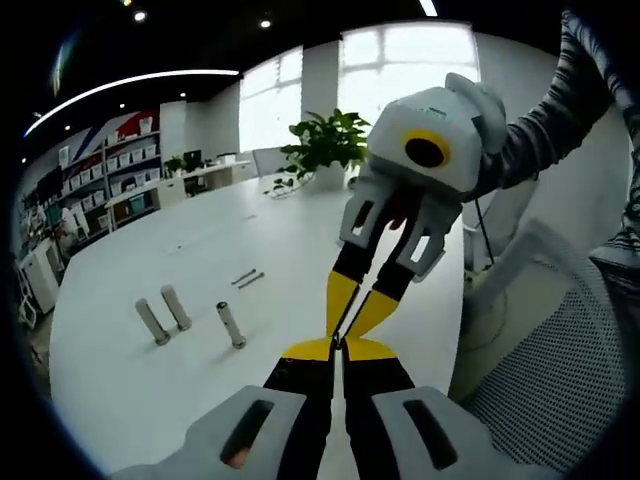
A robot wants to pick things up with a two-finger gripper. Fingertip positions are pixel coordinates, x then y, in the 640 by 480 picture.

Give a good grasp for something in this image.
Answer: [[217, 331], [244, 320]]

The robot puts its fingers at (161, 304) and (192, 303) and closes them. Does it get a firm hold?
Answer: Yes

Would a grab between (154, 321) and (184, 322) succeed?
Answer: No

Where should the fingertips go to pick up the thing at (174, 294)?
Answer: [[163, 313], [187, 299]]

